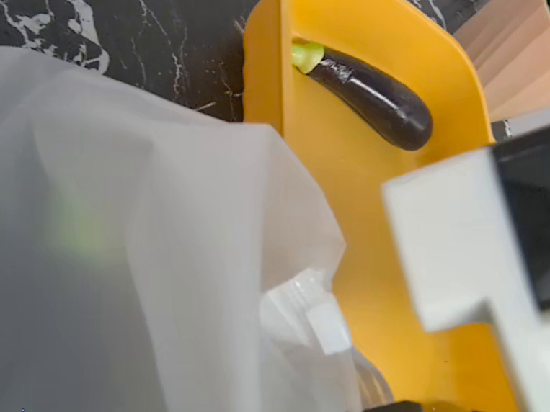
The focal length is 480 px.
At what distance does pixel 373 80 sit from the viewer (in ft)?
1.373

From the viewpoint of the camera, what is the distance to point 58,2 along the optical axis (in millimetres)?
293

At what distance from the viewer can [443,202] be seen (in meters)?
0.076

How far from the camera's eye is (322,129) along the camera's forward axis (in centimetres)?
40.7

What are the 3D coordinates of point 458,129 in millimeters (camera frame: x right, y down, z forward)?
(168, -64, 466)

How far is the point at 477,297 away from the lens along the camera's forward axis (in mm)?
74

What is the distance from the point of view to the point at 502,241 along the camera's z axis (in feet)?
0.243

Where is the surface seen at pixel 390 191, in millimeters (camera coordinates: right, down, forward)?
(18, -2, 79)

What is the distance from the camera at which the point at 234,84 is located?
0.368 meters

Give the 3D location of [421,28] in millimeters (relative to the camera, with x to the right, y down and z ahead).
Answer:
(125, -142, 443)

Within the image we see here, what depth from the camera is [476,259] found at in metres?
0.075

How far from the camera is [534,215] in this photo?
2.90 inches
